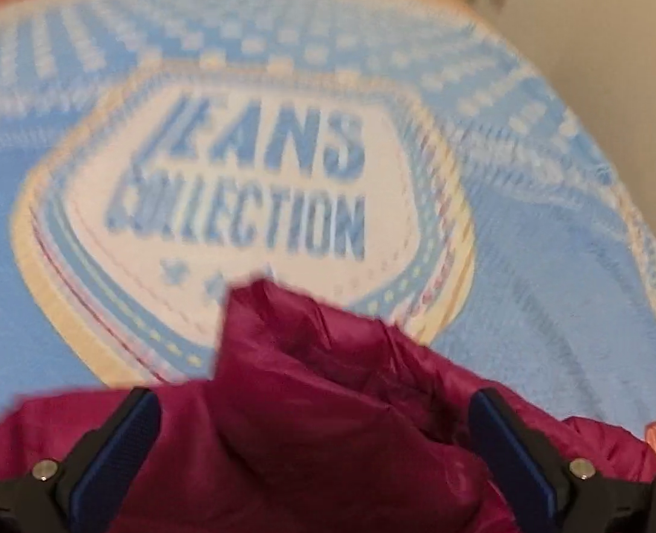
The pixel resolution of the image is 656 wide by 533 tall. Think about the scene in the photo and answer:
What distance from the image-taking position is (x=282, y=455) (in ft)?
0.41

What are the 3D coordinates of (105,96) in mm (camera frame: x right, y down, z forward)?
(-202, -160, 270)

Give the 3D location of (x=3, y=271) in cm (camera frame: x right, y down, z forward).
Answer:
(-20.2, 0.0, 16.5)

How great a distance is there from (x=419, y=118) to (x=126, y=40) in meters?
0.36

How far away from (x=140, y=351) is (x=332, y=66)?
33.3cm

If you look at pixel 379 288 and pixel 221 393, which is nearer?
pixel 221 393

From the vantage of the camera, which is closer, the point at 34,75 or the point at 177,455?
the point at 177,455

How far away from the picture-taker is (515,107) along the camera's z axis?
401 mm

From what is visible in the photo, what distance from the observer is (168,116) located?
0.26m

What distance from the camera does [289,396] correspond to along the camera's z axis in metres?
0.12

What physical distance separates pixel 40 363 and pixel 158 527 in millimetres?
108

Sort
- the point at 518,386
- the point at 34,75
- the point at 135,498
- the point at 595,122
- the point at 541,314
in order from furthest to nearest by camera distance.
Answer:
the point at 595,122, the point at 34,75, the point at 541,314, the point at 518,386, the point at 135,498

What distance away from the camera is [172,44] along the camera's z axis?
1.123ft

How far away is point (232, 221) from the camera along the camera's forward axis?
21.7cm

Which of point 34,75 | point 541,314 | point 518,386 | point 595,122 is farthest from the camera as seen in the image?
point 595,122

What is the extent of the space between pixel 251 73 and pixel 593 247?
36.2cm

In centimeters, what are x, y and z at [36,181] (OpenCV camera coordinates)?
(-21.3, -6.6, 20.5)

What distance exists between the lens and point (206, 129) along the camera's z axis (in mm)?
259

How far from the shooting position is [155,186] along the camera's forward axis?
220 mm

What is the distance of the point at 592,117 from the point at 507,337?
1639 millimetres

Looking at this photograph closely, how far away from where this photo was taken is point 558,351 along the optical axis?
0.21 m

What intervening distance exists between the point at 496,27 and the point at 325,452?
177.6 cm

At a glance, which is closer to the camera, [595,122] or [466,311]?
[466,311]
